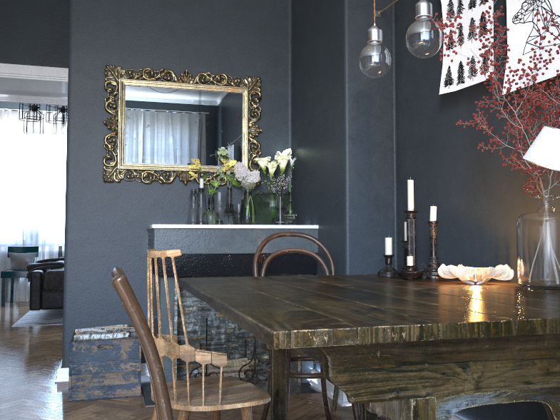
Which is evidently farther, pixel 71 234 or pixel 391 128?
pixel 71 234

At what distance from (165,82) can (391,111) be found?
5.30 feet

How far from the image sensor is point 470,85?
260 cm

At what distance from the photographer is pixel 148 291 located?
2116 mm

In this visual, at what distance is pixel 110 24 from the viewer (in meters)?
4.24

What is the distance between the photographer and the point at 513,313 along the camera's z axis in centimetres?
131

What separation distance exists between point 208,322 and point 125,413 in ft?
3.56

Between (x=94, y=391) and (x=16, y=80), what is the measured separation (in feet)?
10.1

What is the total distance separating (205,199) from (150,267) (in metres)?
2.11

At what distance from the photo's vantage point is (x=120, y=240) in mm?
4197

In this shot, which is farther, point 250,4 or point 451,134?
point 250,4

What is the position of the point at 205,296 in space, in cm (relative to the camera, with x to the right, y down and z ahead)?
(-21, 25, 186)

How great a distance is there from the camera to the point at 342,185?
3488 millimetres

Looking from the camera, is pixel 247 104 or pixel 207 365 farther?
pixel 247 104

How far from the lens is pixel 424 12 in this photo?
186 cm

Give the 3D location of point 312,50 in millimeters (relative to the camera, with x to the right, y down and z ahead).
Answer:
(212, -1029, 4054)

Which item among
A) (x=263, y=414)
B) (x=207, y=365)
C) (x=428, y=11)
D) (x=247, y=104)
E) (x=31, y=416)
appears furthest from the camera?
(x=247, y=104)

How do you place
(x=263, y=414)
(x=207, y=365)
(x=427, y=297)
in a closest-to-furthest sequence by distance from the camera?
(x=427, y=297)
(x=263, y=414)
(x=207, y=365)

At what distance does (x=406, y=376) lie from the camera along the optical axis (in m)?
1.32

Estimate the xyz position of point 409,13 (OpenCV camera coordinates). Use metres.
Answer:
(0.70, -1.06, 3.37)

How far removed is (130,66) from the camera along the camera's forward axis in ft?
14.0

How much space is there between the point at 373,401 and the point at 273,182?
324 cm

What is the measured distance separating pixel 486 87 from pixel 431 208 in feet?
2.25
